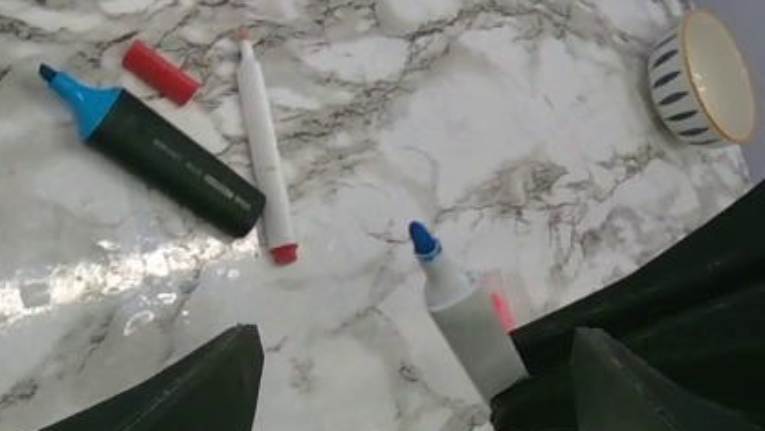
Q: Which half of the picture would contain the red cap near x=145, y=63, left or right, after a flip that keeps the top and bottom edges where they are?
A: right
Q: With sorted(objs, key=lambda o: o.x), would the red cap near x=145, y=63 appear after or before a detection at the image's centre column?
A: before
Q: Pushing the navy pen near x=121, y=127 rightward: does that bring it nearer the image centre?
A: yes
